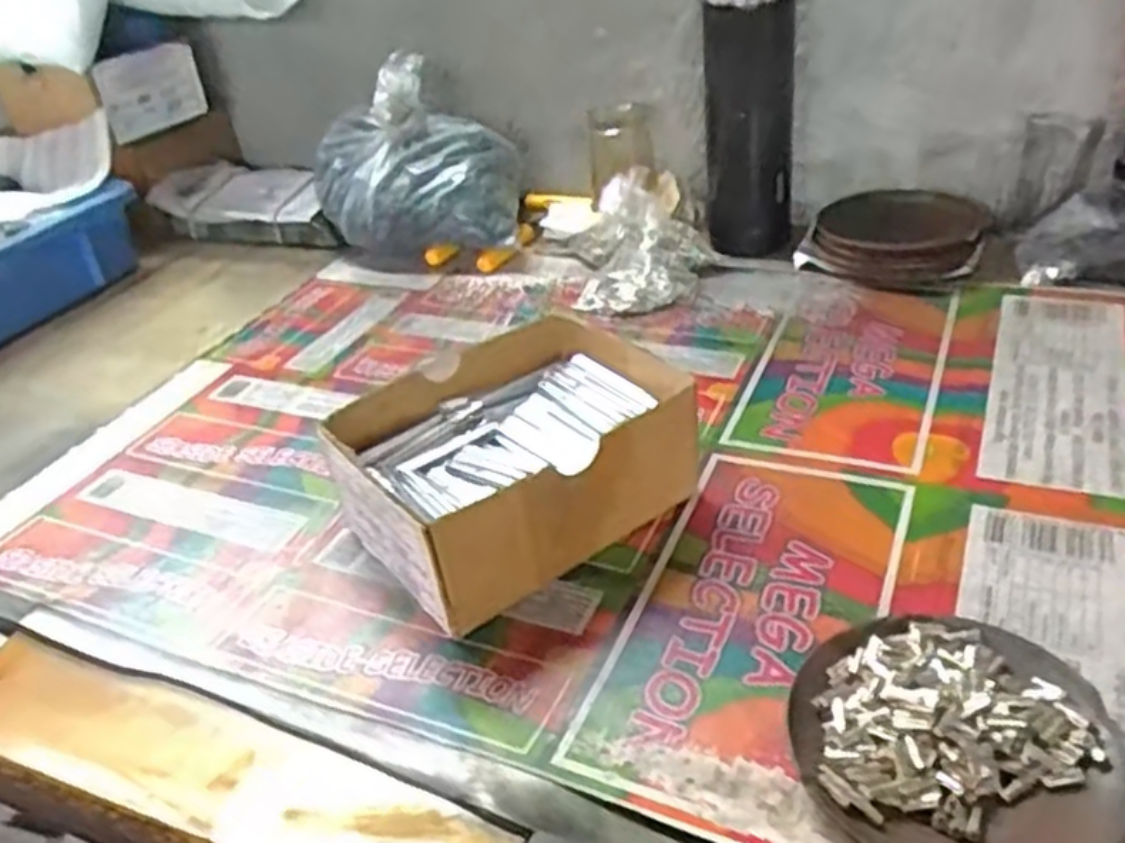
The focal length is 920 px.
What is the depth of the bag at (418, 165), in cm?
77.0
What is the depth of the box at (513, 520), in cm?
48.4
